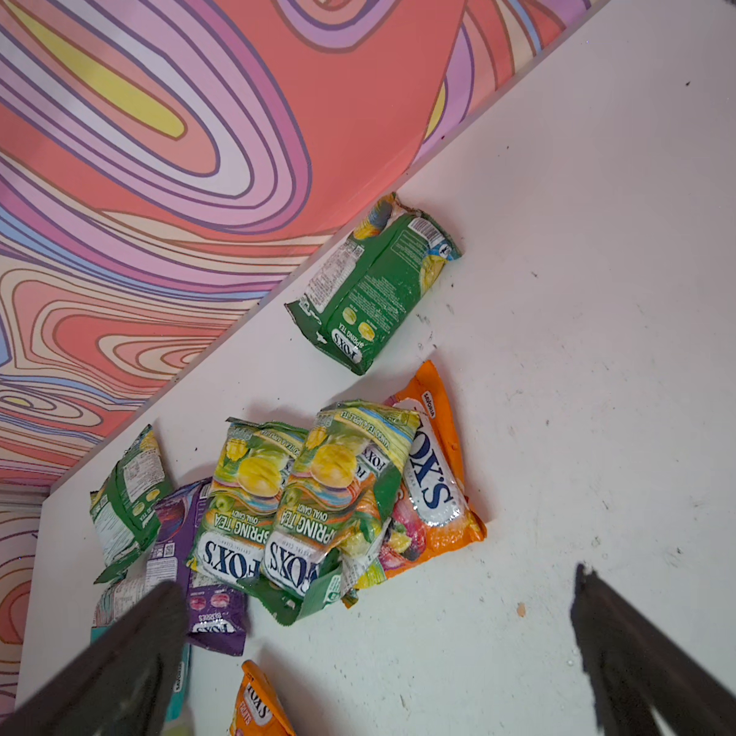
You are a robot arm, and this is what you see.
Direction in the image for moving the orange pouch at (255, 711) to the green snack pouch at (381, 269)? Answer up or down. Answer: up
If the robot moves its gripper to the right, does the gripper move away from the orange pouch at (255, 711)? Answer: yes
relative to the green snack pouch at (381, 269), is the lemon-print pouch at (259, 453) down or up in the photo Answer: down
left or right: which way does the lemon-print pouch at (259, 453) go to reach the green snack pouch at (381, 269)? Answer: right
